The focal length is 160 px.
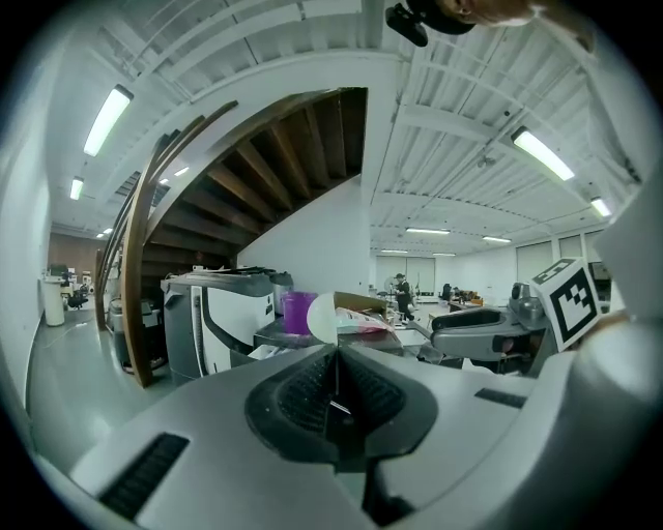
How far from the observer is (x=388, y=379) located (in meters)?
0.061

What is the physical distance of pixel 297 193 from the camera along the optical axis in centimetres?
180.7

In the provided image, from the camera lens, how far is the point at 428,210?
117.88 inches

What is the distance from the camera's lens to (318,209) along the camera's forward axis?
1.987 meters

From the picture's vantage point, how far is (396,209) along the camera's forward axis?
10.328ft

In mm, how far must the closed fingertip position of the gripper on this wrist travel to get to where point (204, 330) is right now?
942

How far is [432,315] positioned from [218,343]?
4.313m

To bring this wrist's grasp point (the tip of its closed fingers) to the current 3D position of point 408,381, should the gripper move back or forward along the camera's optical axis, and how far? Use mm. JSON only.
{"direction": "back", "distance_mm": 54}

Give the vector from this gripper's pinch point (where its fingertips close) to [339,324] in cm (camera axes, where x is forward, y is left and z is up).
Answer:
(52.7, -1.5, -18.7)

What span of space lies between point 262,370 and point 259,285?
3.054ft

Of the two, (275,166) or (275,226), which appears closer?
(275,166)

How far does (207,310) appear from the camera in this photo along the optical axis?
0.688 m

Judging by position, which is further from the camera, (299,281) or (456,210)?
(456,210)

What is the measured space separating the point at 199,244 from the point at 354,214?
1910 mm

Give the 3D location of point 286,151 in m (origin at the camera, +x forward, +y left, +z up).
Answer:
(1.115, 0.398, 0.976)

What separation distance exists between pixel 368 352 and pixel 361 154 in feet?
6.976

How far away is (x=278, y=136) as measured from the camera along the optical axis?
932 millimetres

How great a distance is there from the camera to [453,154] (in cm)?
140.5

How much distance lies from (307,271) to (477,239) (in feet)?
15.782

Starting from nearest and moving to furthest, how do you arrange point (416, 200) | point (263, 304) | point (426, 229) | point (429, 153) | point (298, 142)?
point (263, 304) < point (298, 142) < point (429, 153) < point (416, 200) < point (426, 229)

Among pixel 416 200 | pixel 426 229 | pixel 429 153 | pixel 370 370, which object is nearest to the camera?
pixel 370 370

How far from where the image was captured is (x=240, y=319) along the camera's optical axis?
746 mm

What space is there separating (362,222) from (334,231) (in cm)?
38.5

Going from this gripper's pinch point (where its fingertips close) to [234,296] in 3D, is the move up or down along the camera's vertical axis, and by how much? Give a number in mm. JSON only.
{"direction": "down", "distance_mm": 100}

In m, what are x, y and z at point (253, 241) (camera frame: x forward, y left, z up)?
(2.043, 1.126, 0.361)

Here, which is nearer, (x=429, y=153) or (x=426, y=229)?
(x=429, y=153)

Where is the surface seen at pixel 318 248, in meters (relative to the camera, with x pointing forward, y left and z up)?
(1.970, 0.194, 0.234)
